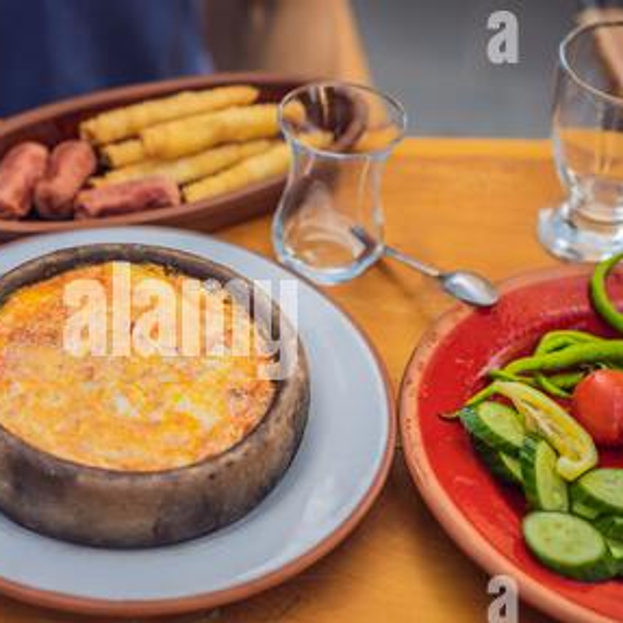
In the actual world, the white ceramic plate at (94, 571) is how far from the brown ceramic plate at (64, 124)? 333 mm.
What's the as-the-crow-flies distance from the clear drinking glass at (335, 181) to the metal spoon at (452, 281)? 84 mm.
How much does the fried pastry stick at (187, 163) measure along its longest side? 105 mm.
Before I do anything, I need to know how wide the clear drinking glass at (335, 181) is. 48 mm.
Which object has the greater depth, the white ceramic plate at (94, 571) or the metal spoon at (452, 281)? The metal spoon.
